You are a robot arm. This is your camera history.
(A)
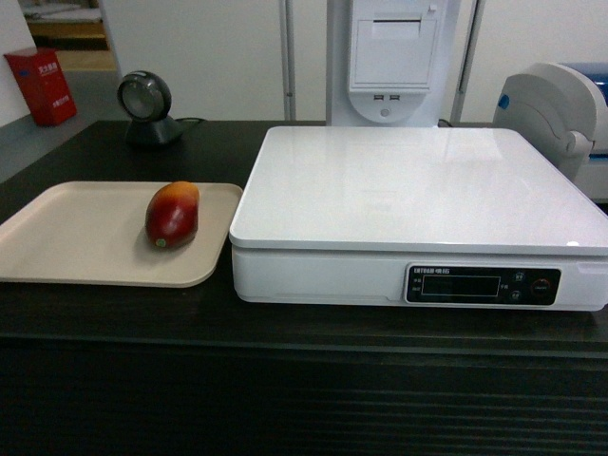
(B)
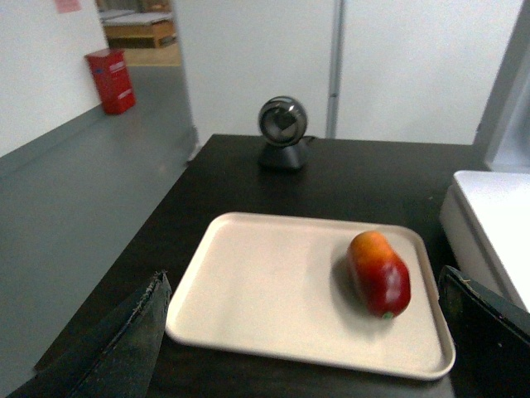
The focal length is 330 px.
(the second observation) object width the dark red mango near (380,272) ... 6 centimeters
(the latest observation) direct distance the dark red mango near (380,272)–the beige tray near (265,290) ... 14 centimeters
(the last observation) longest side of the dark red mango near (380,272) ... 11 centimeters
